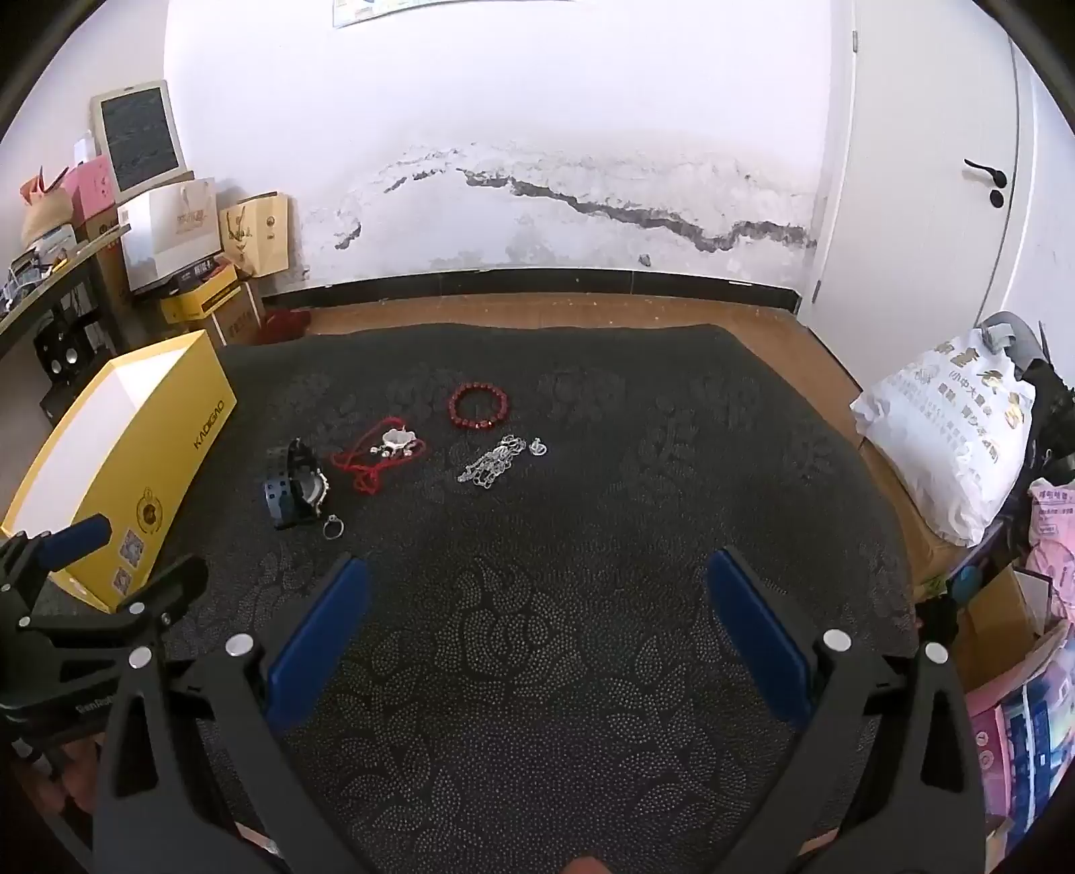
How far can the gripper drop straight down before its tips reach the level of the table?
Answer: The drop is 135 millimeters.
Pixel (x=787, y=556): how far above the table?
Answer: It's 0 millimeters up.
